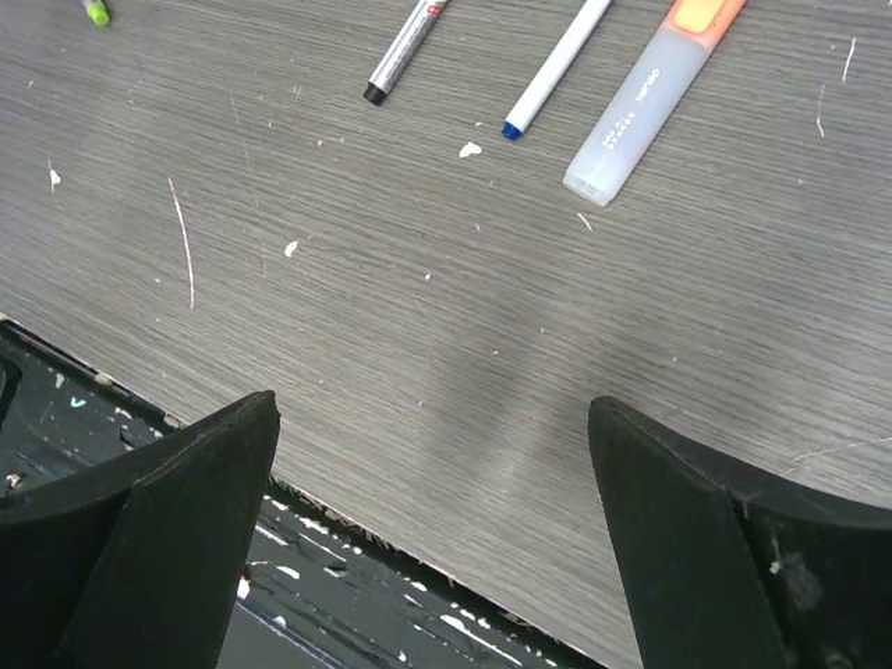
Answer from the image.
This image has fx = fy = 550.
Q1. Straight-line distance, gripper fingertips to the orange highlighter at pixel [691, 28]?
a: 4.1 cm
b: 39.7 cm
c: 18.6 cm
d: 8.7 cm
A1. c

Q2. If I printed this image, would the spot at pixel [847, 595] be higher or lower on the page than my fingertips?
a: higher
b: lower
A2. b

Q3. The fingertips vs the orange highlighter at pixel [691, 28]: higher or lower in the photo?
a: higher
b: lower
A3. b

